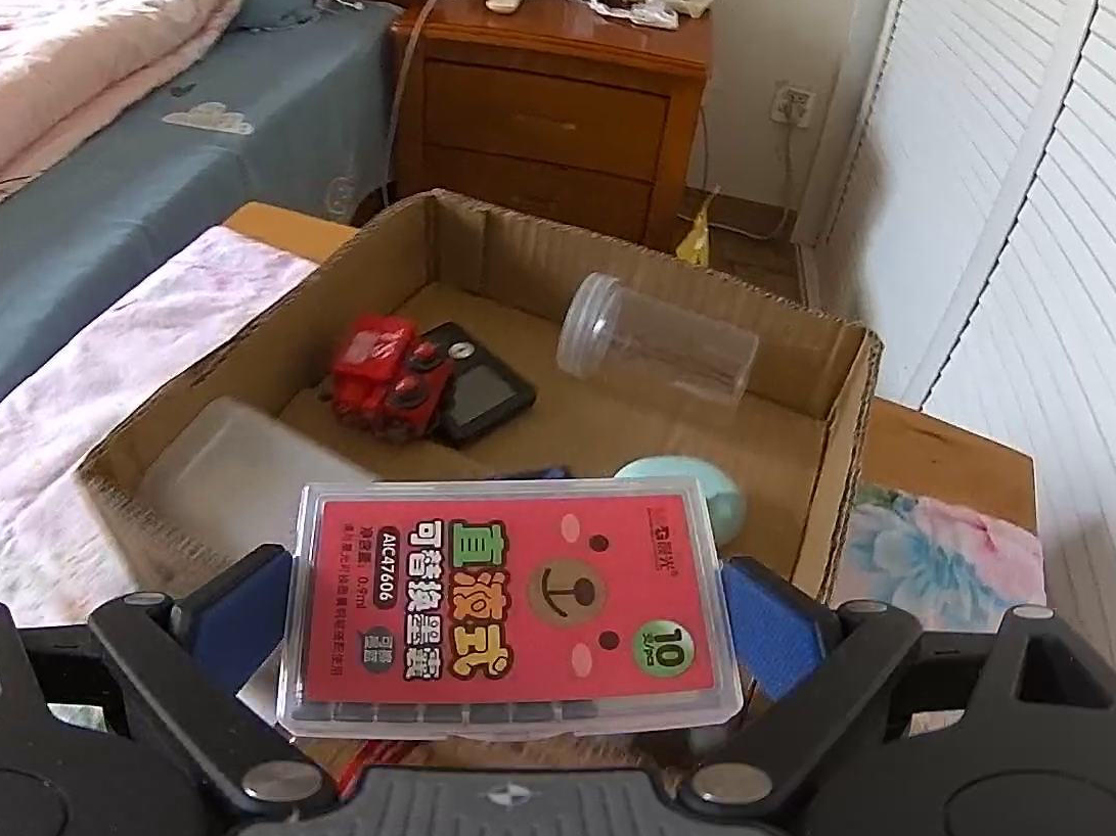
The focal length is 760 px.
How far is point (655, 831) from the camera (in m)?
0.05
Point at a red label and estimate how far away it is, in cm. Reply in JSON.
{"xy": [481, 600], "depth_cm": 13.1}
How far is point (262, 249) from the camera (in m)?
0.48
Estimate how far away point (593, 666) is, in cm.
12.4
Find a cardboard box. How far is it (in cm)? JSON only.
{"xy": [435, 258], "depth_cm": 42.8}
